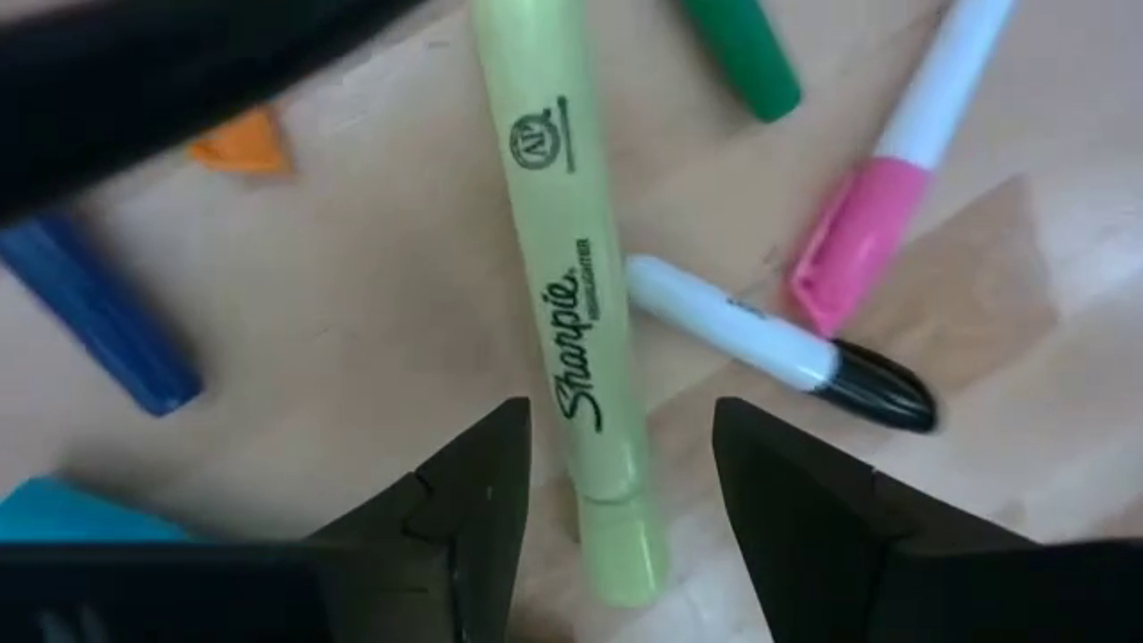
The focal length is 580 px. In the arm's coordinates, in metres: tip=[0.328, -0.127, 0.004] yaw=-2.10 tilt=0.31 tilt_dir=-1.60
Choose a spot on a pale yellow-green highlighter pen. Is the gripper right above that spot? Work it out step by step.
Pale yellow-green highlighter pen: pixel (568, 304)
Where the gripper would land: (628, 428)
Gap right in the image ≈ -0.012 m
Gap up in the image ≈ 0.024 m
Image right, in the arm's axes = (cos(yaw), sin(yaw)) = (cos(-2.10), sin(-2.10)) = (-0.505, -0.863)
Image up, in the arm's axes = (-sin(yaw), cos(yaw)) = (0.863, -0.505)
Move = gap right × image right + gap up × image up = -0.012 × (-0.505, -0.863) + 0.024 × (0.863, -0.505) = (0.027, -0.002) m
Goal = tip + move = (0.328, -0.127) + (0.027, -0.002) = (0.355, -0.129) m
Distance to move = √(0.027² + (-0.002)²) = 0.027 m
Lined up (within 0.02 m)? 0.027 ≥ 0.02, so no
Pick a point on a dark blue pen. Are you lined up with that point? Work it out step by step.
Dark blue pen: pixel (99, 311)
Where the gripper would land: (628, 428)
Gap right in the image ≈ -0.085 m
Gap up in the image ≈ 0.025 m
Image right, in the arm's axes = (cos(yaw), sin(yaw)) = (cos(-2.10), sin(-2.10)) = (-0.505, -0.863)
Image up, in the arm's axes = (-sin(yaw), cos(yaw)) = (0.863, -0.505)
Move = gap right × image right + gap up × image up = -0.085 × (-0.505, -0.863) + 0.025 × (0.863, -0.505) = (0.065, 0.061) m
Goal = tip + move = (0.328, -0.127) + (0.065, 0.061) = (0.393, -0.066) m
Distance to move = √(0.065² + 0.061²) = 0.089 m
Lined up (within 0.02 m)? 0.089 ≥ 0.02, so no
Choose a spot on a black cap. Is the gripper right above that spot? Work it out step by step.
Black cap: pixel (883, 388)
Where the gripper would land: (628, 428)
Gap right in the image ≈ 0.062 m
Gap up in the image ≈ 0.001 m
Image right, in the arm's axes = (cos(yaw), sin(yaw)) = (cos(-2.10), sin(-2.10)) = (-0.505, -0.863)
Image up, in the arm's axes = (-sin(yaw), cos(yaw)) = (0.863, -0.505)
Move = gap right × image right + gap up × image up = 0.062 × (-0.505, -0.863) + 0.001 × (0.863, -0.505) = (-0.030, -0.054) m
Goal = tip + move = (0.328, -0.127) + (-0.030, -0.054) = (0.298, -0.181) m
Distance to move = √((-0.030)² + (-0.054)²) = 0.062 m
Lined up (within 0.02 m)? 0.062 ≥ 0.02, so no
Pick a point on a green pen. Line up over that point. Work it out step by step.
Green pen: pixel (750, 56)
Where the gripper would land: (628, 428)
Gap right in the image ≈ 0.023 m
Gap up in the image ≈ 0.068 m
Image right, in the arm's axes = (cos(yaw), sin(yaw)) = (cos(-2.10), sin(-2.10)) = (-0.505, -0.863)
Image up, in the arm's axes = (-sin(yaw), cos(yaw)) = (0.863, -0.505)
Move = gap right × image right + gap up × image up = 0.023 × (-0.505, -0.863) + 0.068 × (0.863, -0.505) = (0.047, -0.054) m
Goal = tip + move = (0.328, -0.127) + (0.047, -0.054) = (0.375, -0.181) m
Distance to move = √(0.047² + (-0.054)²) = 0.072 m
Lined up before moving (within 0.02 m)? 0.072 ≥ 0.02, so no
